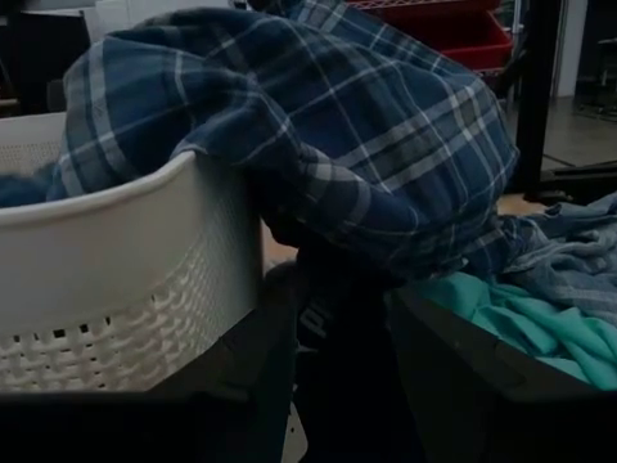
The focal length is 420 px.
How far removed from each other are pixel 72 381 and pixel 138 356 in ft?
0.058

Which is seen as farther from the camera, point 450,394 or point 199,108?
point 199,108

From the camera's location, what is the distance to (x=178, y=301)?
0.360 ft

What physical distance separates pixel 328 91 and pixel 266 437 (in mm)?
132

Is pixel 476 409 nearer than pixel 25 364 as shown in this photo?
Yes

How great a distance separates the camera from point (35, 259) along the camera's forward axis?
0.300ft

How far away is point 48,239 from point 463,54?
2195 mm

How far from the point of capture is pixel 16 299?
0.095 m

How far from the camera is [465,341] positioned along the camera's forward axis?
74mm

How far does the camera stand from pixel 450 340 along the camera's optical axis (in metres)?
0.075

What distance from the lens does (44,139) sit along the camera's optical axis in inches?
16.18

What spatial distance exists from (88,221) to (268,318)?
0.045m

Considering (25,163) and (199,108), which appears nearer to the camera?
(199,108)

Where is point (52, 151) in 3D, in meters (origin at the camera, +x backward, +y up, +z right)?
(-0.414, 0.080, -0.255)

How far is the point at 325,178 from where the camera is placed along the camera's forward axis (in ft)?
0.501

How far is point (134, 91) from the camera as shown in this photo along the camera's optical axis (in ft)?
0.430

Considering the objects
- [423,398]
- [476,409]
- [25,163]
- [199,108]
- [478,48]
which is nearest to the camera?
[476,409]

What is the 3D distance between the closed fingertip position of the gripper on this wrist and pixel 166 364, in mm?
51

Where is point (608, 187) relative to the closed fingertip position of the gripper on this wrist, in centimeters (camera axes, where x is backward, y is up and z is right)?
(-63.1, 10.0, 53.1)

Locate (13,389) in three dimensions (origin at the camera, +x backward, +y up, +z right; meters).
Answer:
(-0.103, -0.039, -0.074)

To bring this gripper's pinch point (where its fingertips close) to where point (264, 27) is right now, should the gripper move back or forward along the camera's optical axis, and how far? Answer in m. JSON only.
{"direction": "forward", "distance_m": 0.043}

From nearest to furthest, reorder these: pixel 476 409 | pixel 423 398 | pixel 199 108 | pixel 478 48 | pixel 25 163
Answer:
pixel 476 409 → pixel 423 398 → pixel 199 108 → pixel 25 163 → pixel 478 48

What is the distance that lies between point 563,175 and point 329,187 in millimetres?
759

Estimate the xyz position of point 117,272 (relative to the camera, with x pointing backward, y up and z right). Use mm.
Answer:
(-97, -9, -45)

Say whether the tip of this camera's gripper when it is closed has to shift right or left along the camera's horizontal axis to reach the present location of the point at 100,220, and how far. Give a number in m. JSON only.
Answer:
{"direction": "left", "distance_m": 0.057}

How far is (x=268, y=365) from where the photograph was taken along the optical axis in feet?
0.221

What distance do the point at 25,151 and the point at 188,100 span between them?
0.373 meters
